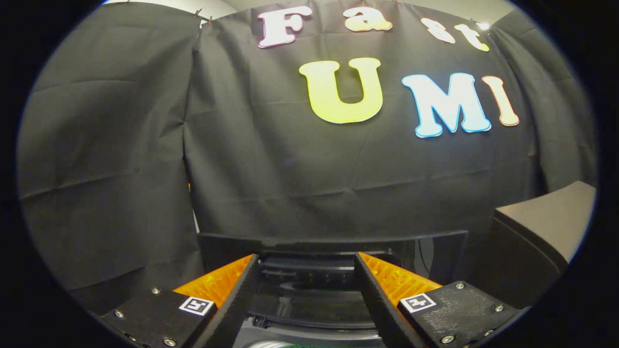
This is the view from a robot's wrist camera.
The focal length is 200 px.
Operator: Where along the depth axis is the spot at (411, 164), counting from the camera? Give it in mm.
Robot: 693 millimeters
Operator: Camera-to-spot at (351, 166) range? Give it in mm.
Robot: 724 millimeters
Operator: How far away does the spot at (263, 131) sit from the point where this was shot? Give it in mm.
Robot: 726 millimeters
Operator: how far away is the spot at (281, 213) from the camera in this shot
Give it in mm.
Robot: 726 millimeters
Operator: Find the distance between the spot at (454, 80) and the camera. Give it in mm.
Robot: 602 millimeters
